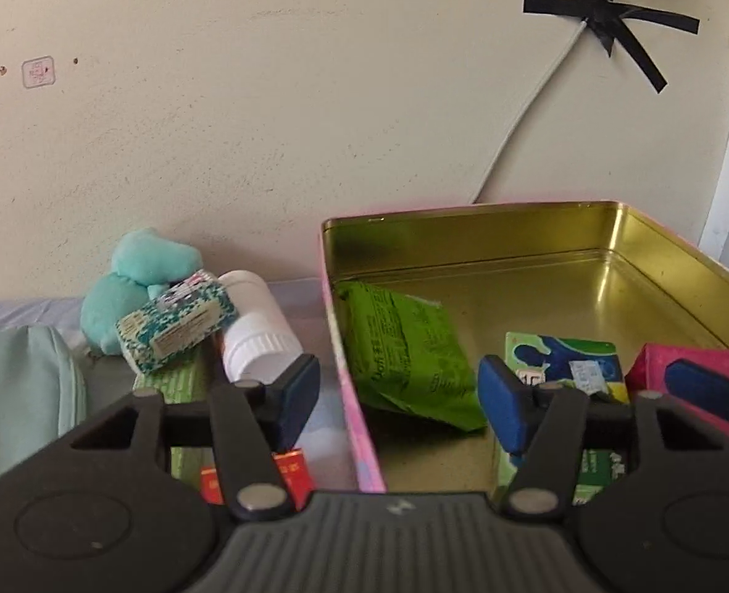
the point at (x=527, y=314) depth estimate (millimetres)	372
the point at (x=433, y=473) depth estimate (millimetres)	243
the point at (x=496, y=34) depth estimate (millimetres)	333
